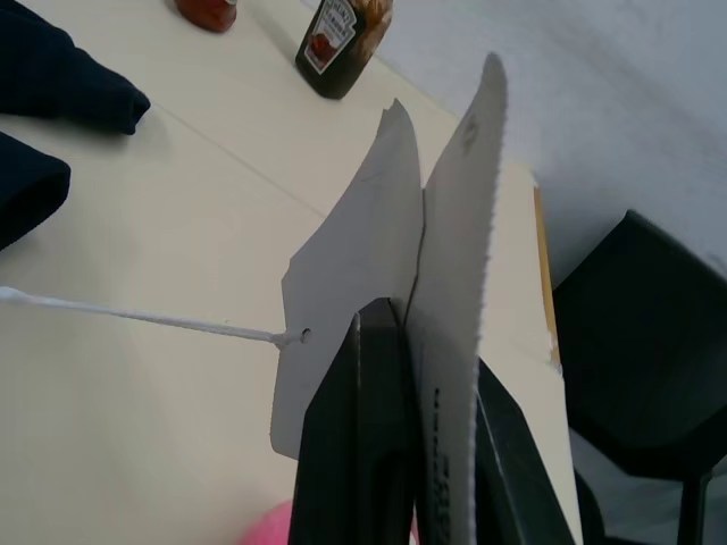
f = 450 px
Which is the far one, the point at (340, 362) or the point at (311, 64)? The point at (311, 64)
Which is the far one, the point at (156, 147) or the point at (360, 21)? The point at (360, 21)
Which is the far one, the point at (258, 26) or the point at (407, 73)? The point at (407, 73)
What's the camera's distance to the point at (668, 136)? 0.698 m
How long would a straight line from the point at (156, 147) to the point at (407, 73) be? 0.475 m
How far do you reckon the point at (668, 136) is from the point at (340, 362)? 0.829 m
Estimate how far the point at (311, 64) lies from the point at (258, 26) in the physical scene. 0.113 m
